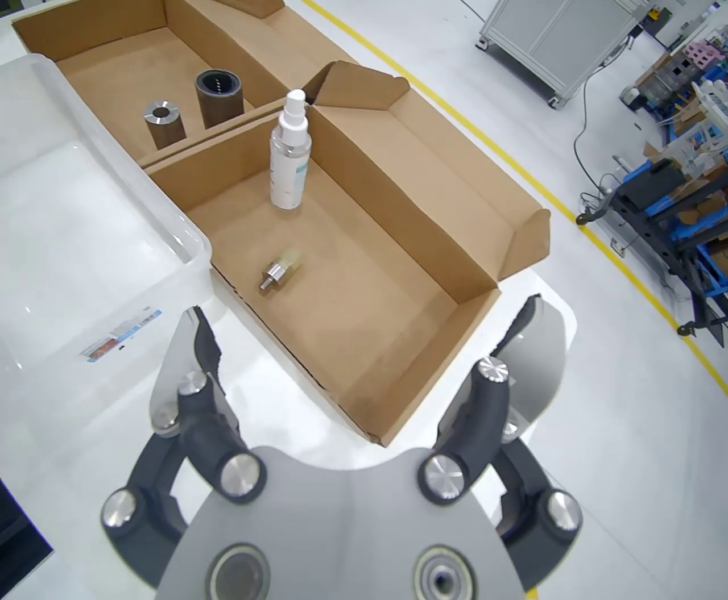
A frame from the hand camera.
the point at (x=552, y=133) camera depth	81.6 in
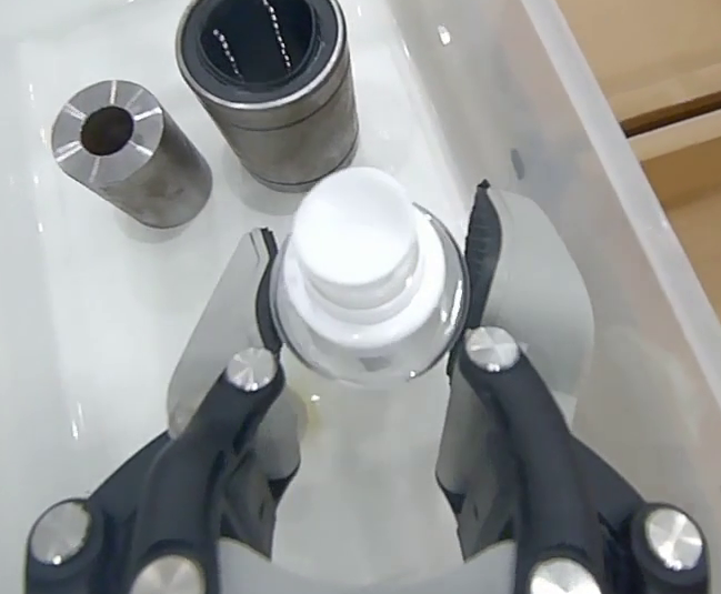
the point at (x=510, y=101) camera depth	5.9 in
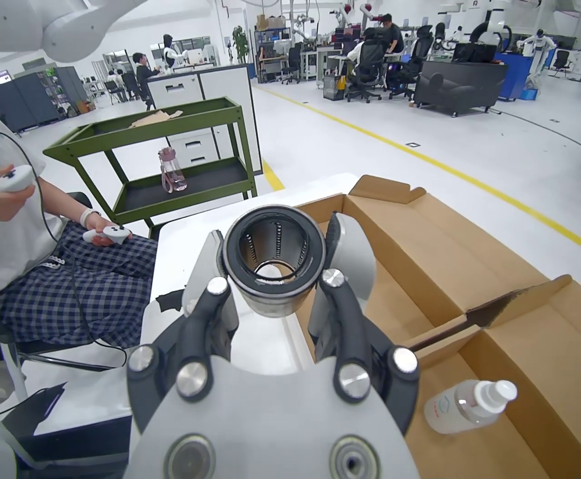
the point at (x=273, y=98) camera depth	182.7 in
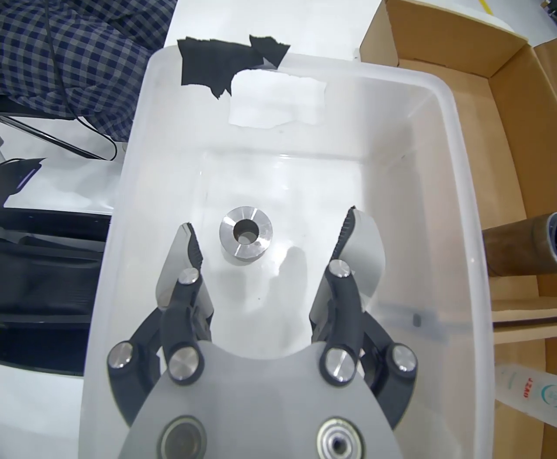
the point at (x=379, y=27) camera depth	8.2 in
